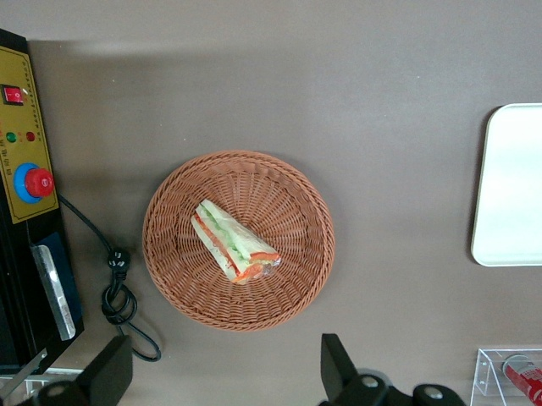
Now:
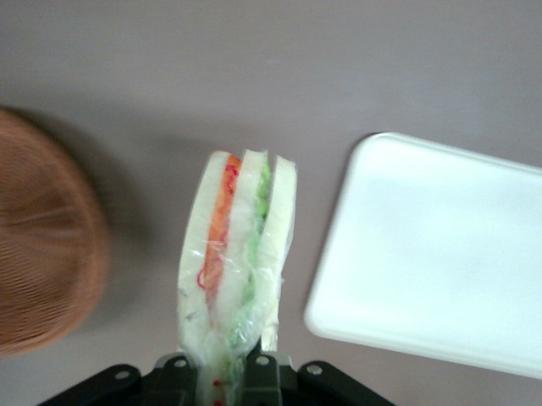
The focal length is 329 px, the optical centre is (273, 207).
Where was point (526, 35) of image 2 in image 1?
out of view
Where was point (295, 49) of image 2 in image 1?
[433, 64]
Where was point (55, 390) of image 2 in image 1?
[290, 354]
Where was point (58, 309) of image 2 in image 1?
[301, 283]
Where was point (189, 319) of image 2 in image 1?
moved
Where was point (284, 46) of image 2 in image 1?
[424, 65]
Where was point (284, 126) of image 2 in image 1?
[433, 118]
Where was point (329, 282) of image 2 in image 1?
[483, 223]
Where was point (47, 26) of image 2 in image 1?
[266, 92]
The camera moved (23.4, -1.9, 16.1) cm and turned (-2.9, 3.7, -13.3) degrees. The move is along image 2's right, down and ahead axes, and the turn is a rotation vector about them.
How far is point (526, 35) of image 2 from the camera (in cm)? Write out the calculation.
Match in image 1: out of view, so can't triangulate
Depth by eye ~ 34.1 cm
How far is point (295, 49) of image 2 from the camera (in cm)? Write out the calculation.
Match in image 1: (433, 64)
Lens distortion: small
Without the rotation = (433, 64) rotated by (2.9, -3.7, 13.3) degrees = (440, 87)
Shift in x = 440 - 295 = 145 px
Pixels from centre = 440 - 273 = 167 px
Depth = (focal length * move right - pixels from centre * move ahead) / shift = (329 * 23.4 - 167 * 16.1) / 145 = (7698.6 - 2688.7) / 145 = 5009.9 / 145 = 34.6 cm
